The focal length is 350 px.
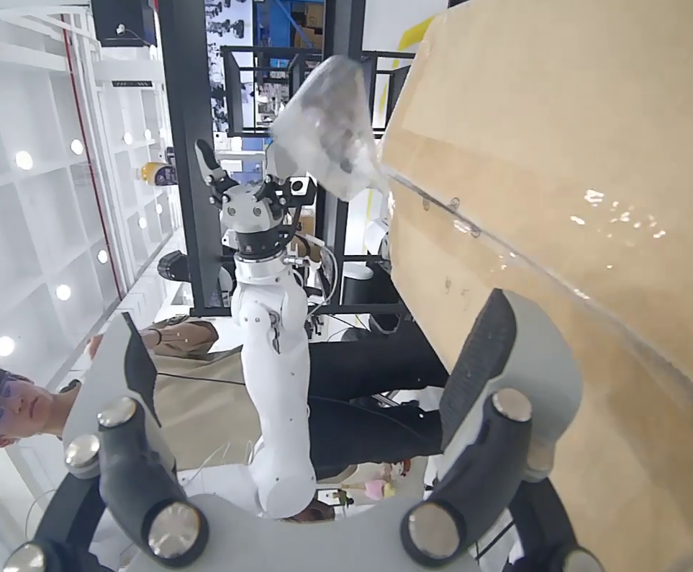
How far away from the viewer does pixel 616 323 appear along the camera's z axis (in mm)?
129

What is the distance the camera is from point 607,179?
0.431ft

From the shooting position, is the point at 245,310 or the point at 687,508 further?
the point at 245,310

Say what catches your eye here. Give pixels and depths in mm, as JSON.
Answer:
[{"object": "box", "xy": [590, 185], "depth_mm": 139}]

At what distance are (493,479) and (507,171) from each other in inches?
6.38

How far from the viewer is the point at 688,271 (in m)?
0.105

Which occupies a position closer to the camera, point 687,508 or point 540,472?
point 540,472

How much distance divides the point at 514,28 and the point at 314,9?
143.36 inches

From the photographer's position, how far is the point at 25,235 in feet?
11.687

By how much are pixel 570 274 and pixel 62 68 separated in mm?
5790

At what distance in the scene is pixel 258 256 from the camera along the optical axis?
1.508 feet

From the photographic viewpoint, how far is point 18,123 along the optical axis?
3.358 meters

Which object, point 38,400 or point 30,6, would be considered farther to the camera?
point 30,6

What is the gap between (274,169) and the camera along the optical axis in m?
0.395

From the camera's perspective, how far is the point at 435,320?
0.922 ft

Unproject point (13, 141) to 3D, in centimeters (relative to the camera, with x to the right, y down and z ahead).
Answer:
(-363.0, -156.7, 331.3)

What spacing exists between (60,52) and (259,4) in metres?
2.921

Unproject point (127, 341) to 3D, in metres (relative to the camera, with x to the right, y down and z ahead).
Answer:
(-0.061, 0.016, 0.093)
